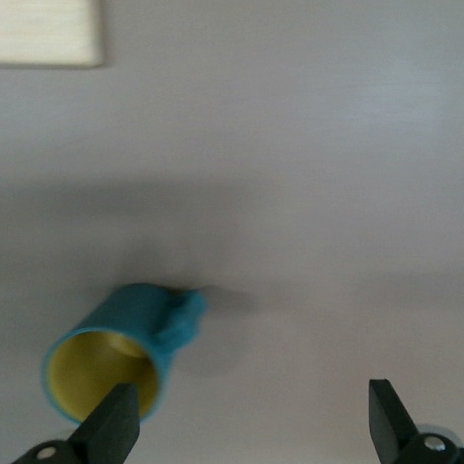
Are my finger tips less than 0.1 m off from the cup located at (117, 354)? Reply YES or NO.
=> NO
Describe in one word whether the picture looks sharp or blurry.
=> Blurry
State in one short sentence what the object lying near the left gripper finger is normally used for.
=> It is normally used for holding drinks.
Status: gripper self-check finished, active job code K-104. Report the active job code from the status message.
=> K-104
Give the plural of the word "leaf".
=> Leaves
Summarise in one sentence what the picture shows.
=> A teal mug with a yellow inside lies on its side on a plain grey surface, with two black gripper fingers at the bottom and the corner of a pale object at the top left.
